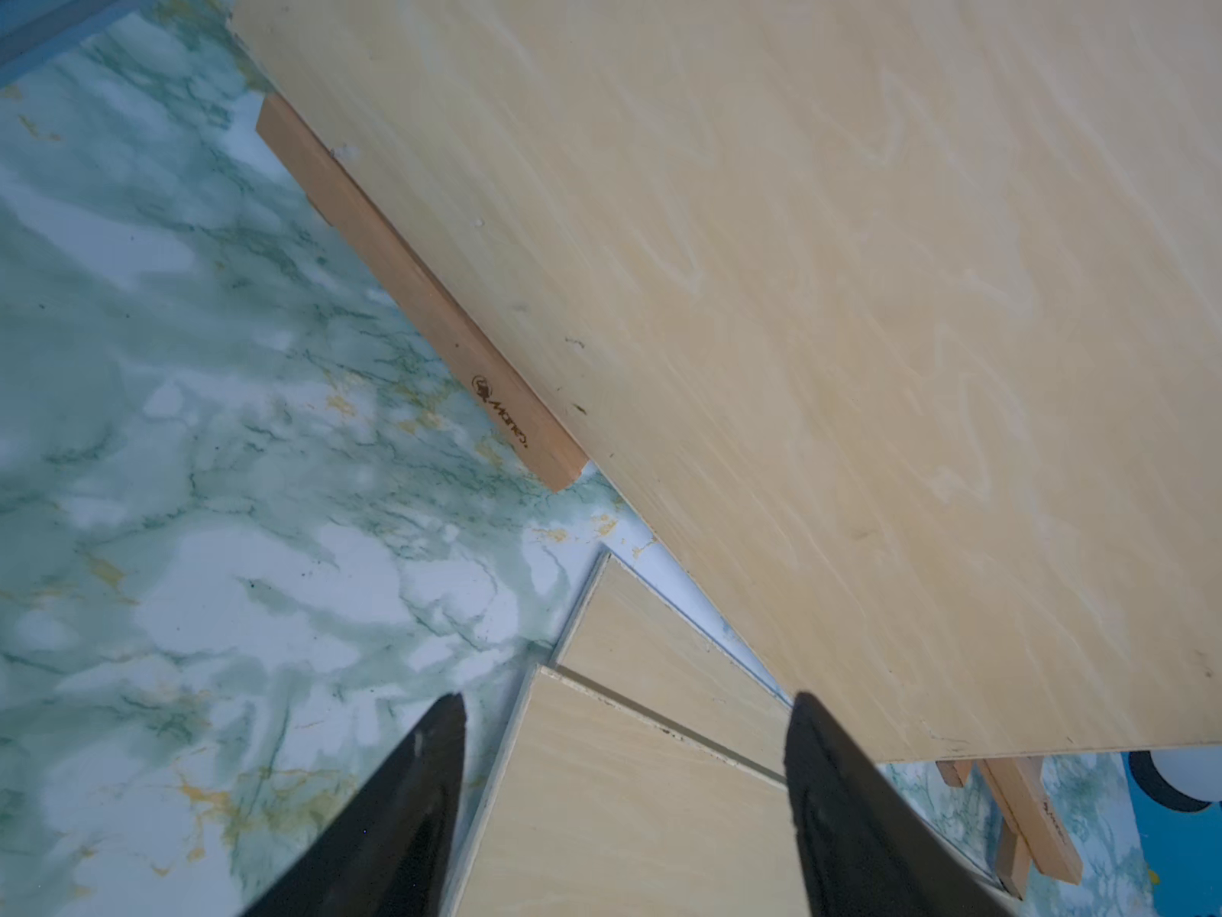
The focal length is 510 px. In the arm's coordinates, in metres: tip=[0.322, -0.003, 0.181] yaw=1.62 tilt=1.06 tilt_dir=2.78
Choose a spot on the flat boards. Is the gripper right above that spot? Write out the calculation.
Flat boards: at (637, 810)
Spot straight below the gripper: (388, 712)
Error right in the image: about 0.125 m
Error up in the image: about -0.042 m
Image right, in the arm's axes = (cos(yaw), sin(yaw)) = (cos(1.62), sin(1.62)) = (-0.049, 0.999)
Image up, in the arm's axes = (-sin(yaw), cos(yaw)) = (-0.999, -0.049)
Move = error right * image right + error up * image up = 0.125 * (-0.049, 0.999) + (-0.042) * (-0.999, -0.049) = (0.036, 0.127) m
Target = tip + move = (0.322, -0.003) + (0.036, 0.127) = (0.358, 0.124) m
Length of the move = sqrt(0.036^2 + 0.127^2) = 0.132 m
Lined up (within 0.02 m)? 0.132 >= 0.02, so no
